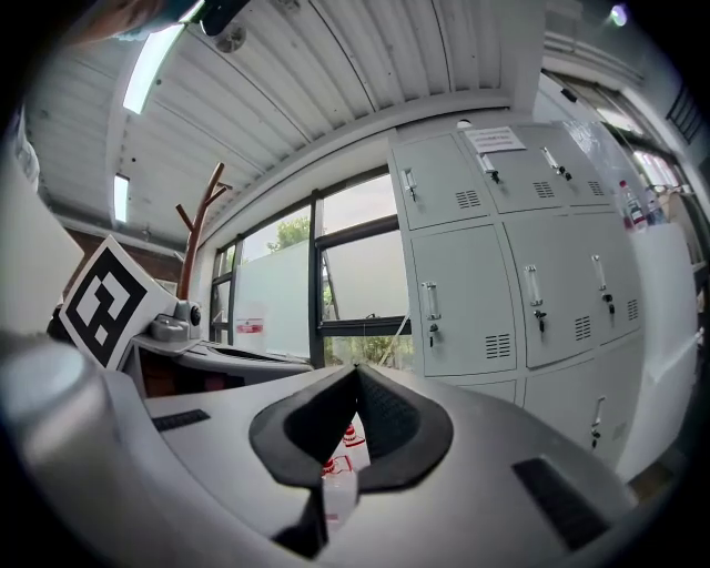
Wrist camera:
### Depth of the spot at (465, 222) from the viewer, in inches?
17.5

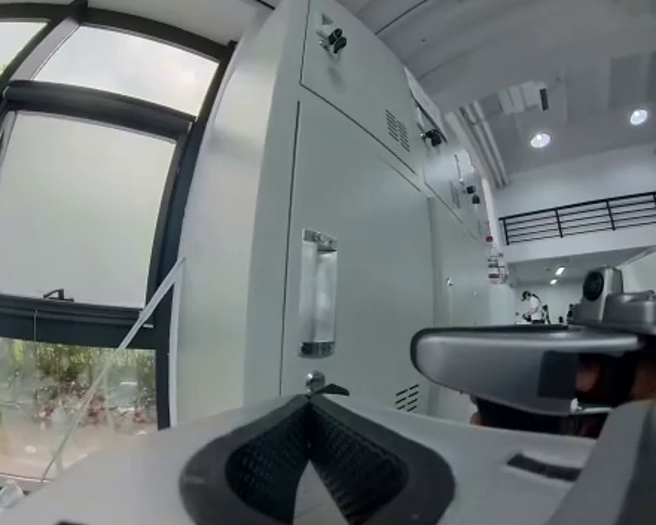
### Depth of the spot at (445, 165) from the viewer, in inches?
21.6

